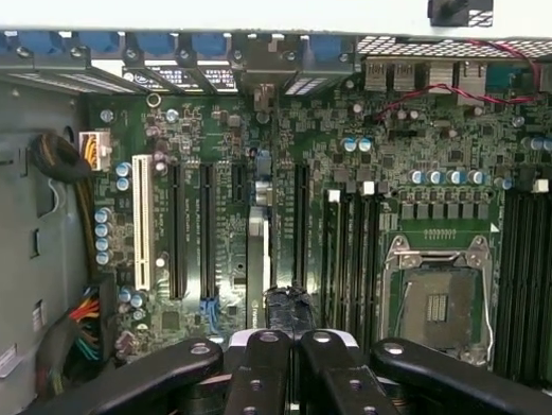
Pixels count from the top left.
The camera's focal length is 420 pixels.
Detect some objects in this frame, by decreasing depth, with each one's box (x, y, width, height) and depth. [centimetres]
blue cable: [200, 296, 20, 38], 28.1 cm
black cable bundle: [35, 314, 44, 87], 21.5 cm
black cable bundle: [30, 133, 69, 147], 20.7 cm

